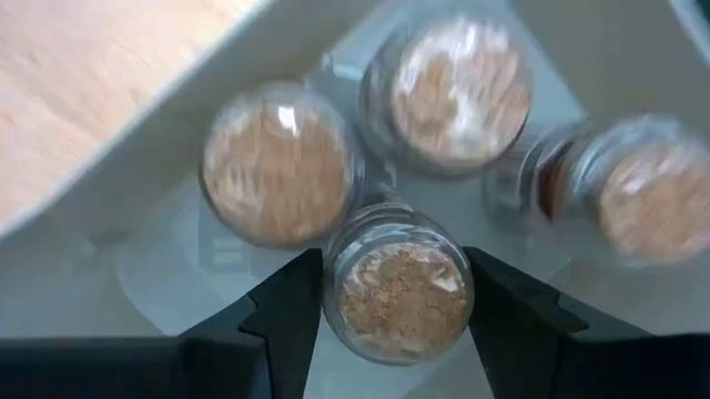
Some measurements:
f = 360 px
Measured from the fingertips, the round spice jar seen at <447, 98> is 54 mm away.
